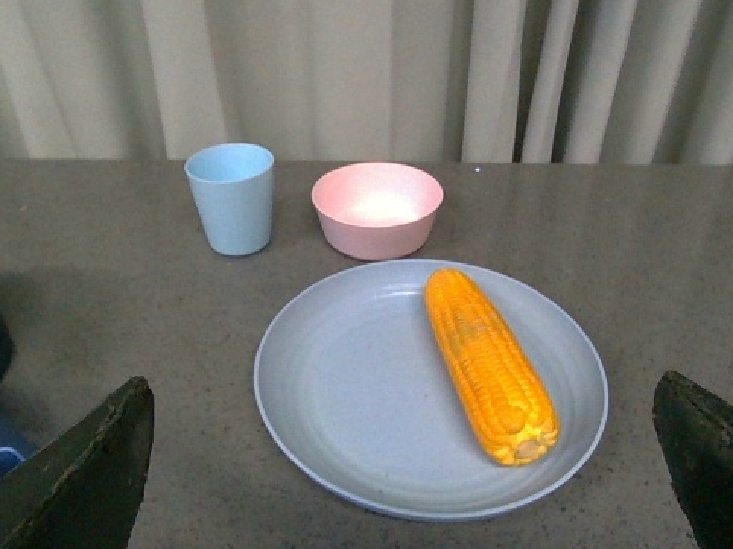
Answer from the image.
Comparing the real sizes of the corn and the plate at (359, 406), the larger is the plate.
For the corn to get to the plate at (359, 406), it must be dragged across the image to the left.
